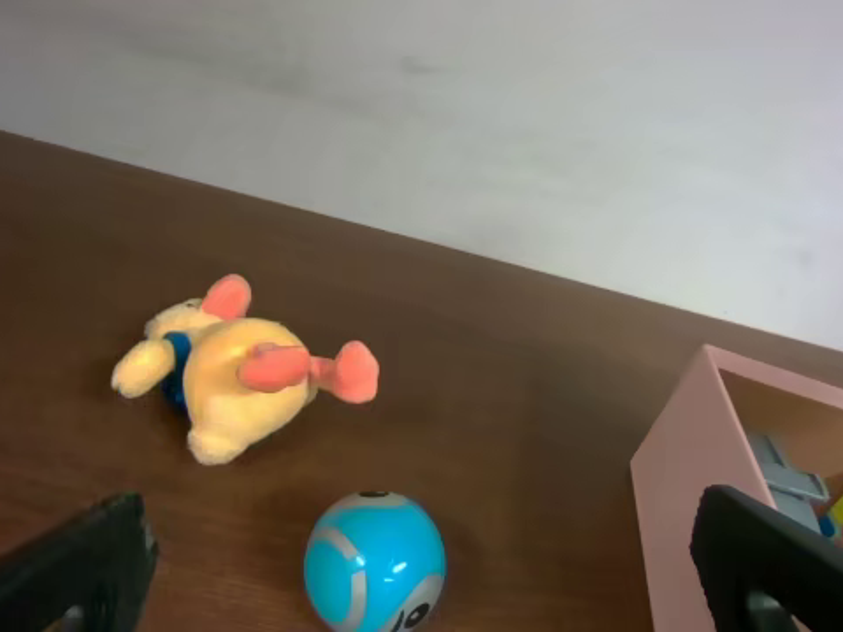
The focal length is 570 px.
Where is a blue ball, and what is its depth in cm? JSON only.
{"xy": [374, 550], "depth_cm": 21.6}
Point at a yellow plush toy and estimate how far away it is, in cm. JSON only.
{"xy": [234, 367], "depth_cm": 27.7}
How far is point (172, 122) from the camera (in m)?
0.564
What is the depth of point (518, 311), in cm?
53.3
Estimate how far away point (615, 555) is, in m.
0.317
